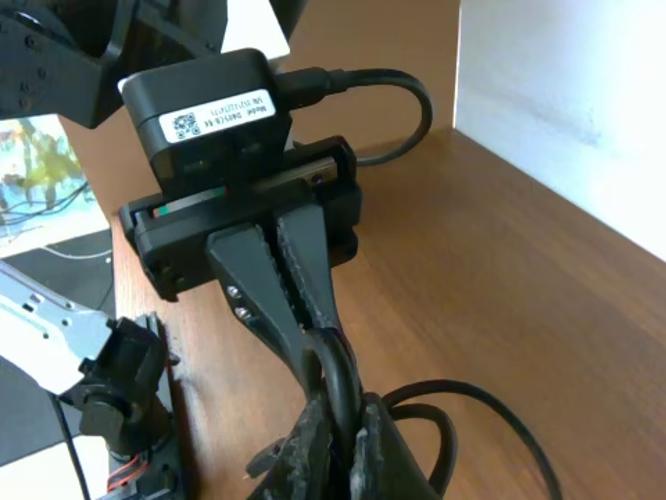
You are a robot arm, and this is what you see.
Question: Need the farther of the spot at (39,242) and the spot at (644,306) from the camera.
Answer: the spot at (39,242)

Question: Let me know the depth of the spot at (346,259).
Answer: 23.8 centimeters

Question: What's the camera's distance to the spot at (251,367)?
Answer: 59.3 centimeters

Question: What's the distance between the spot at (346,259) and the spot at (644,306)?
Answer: 57.7 centimeters

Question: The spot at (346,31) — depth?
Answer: 90.4 centimeters

